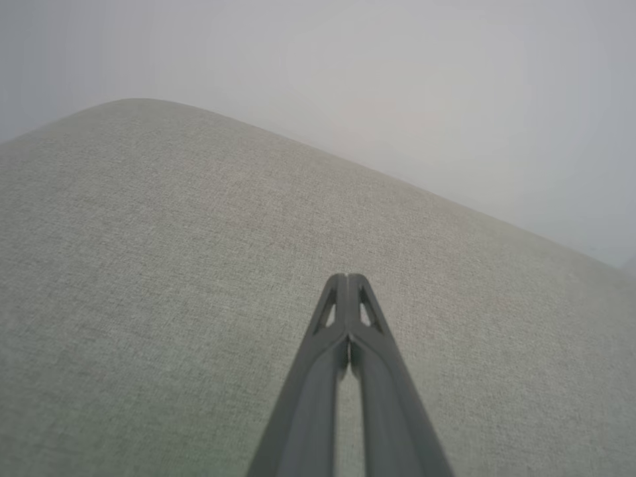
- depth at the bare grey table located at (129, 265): 8.2 inches
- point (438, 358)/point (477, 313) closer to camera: Point (438, 358)
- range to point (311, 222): 11.3 inches
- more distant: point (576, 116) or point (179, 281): Point (576, 116)
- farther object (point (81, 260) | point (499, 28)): Point (499, 28)
